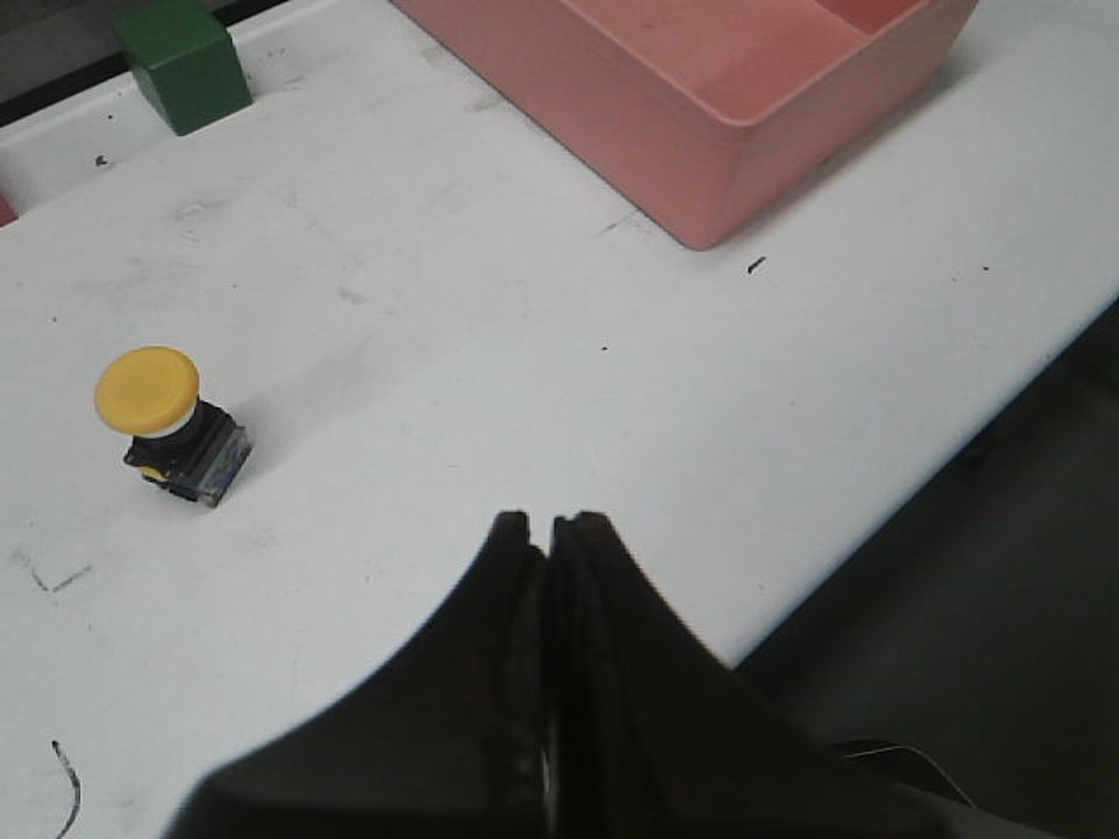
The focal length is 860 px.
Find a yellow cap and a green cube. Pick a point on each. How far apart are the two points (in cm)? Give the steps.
Yellow cap: at (145, 394), depth ≈ 32.5 cm
Green cube: at (180, 53), depth ≈ 46.0 cm
Offset across the image ≈ 18.5 cm
Depth offset = 46.0 - 32.5 = 13.5 cm
Straight-line distance = sqrt(offset across the image^2 + depth offset^2) = sqrt(18.5^2 + 13.5^2) = 22.9 cm
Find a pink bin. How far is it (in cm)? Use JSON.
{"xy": [701, 104], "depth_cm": 37.9}
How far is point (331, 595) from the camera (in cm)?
36.3
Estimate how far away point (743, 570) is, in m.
0.374
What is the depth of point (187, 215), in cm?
46.7
